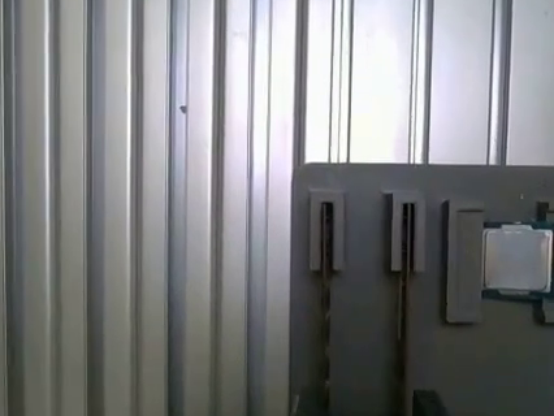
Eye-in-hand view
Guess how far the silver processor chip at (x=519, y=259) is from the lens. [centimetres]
24
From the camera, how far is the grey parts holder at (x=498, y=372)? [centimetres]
25
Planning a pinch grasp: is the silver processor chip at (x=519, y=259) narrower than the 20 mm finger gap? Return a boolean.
False
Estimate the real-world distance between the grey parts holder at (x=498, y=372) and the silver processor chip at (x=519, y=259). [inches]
2
